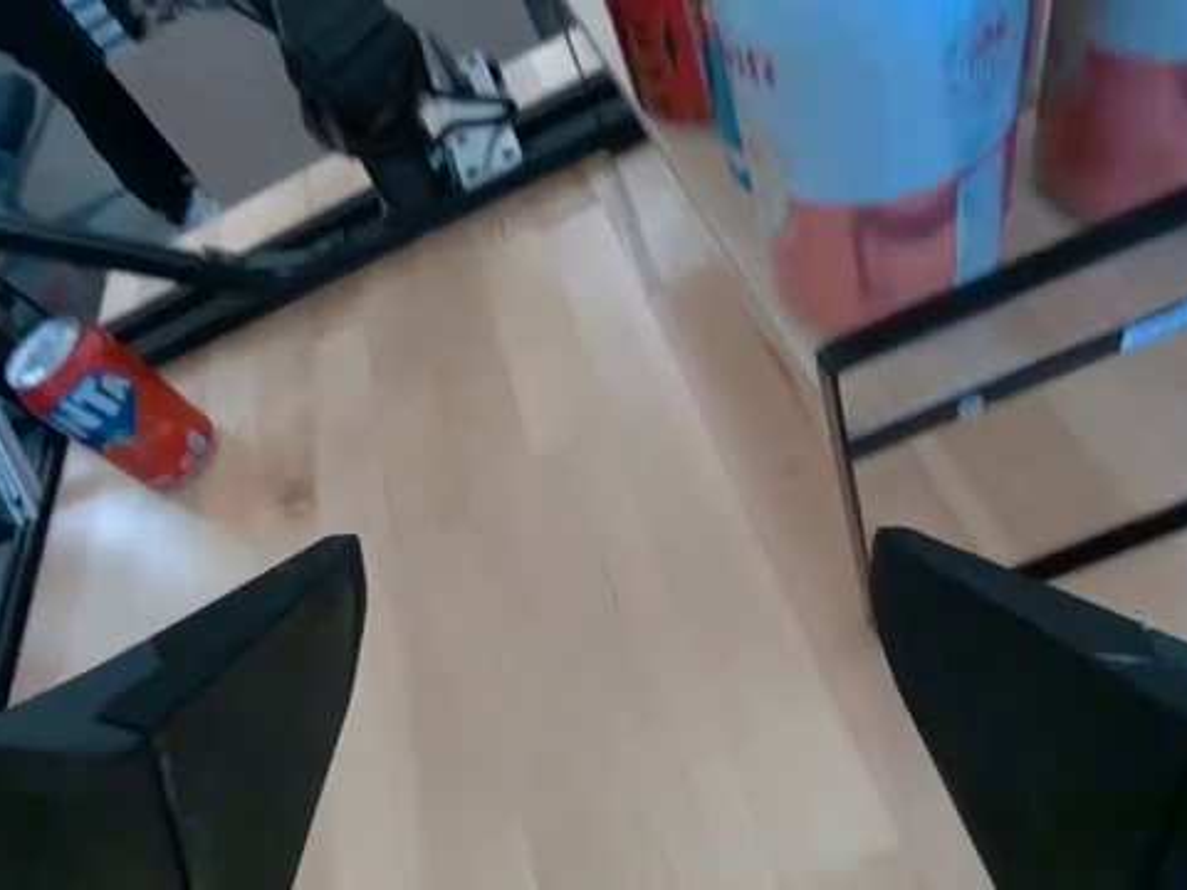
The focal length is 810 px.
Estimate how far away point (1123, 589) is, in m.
0.31
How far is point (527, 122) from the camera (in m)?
0.62
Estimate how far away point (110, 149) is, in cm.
214.5
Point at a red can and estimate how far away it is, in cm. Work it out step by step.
Pixel: (92, 391)
Edge pixels: (81, 442), (142, 361)
Span in the image = sqrt((142 - 81)^2 + (442 - 361)^2) = 101 px
Physical span ≈ 6.3 cm
Distance = focal length * physical span / span in the image = 810 * 6.3 / 101 = 50.5 cm
